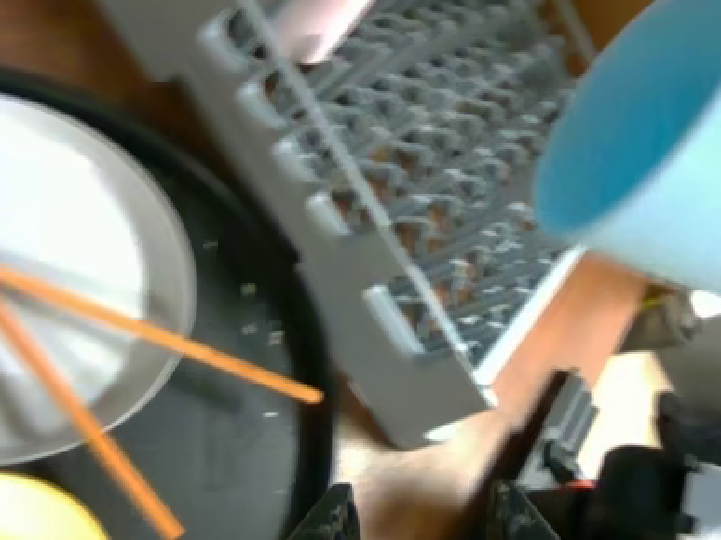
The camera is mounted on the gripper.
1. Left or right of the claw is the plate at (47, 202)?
Left
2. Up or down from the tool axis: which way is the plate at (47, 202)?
Down
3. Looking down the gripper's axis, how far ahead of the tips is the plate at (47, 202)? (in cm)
25.0 centimeters
